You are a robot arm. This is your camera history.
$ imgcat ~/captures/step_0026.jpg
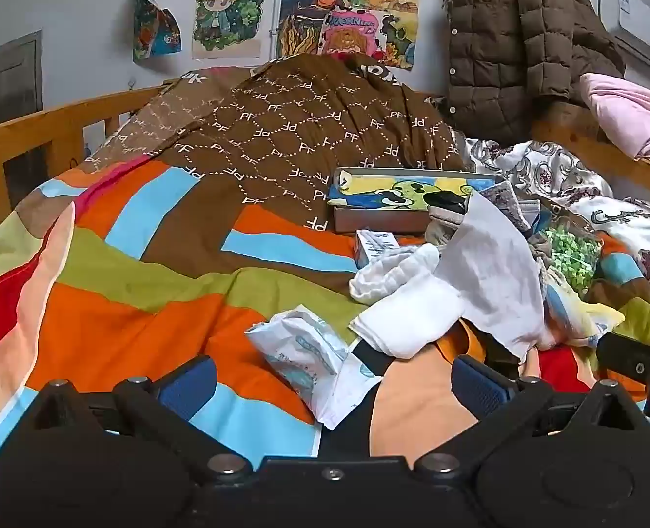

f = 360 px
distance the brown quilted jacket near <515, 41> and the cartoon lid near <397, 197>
I get 67.7 cm.
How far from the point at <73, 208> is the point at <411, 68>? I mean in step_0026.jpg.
Close to 130.3 cm.
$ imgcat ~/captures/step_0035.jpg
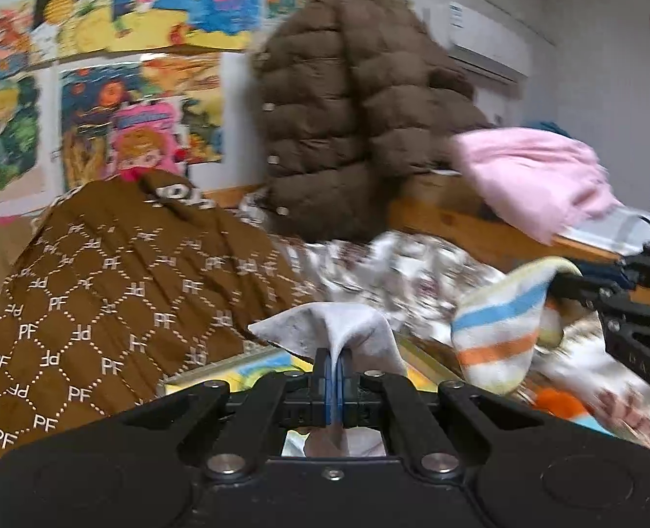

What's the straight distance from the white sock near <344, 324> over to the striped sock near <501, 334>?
About 11.4 cm.
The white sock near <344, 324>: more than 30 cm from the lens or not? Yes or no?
No
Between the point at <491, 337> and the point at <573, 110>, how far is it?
It's about 299.3 cm.
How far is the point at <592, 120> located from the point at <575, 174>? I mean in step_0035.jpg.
Close to 235.3 cm.
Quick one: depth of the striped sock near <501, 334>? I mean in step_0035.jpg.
About 20.2 cm.
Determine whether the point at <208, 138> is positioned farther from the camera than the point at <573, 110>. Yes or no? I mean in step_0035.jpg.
No
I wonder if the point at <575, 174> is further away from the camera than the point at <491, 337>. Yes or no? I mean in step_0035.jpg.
Yes
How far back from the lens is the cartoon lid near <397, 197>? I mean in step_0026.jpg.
Depth: 66.4 cm.
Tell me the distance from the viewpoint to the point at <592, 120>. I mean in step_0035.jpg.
Estimated at 208.1 cm.
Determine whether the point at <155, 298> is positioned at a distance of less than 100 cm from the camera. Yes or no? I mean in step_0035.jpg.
Yes
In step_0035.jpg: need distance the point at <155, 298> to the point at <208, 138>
That's roughly 67.8 cm.
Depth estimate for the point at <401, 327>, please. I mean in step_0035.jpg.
Approximately 59.1 cm.
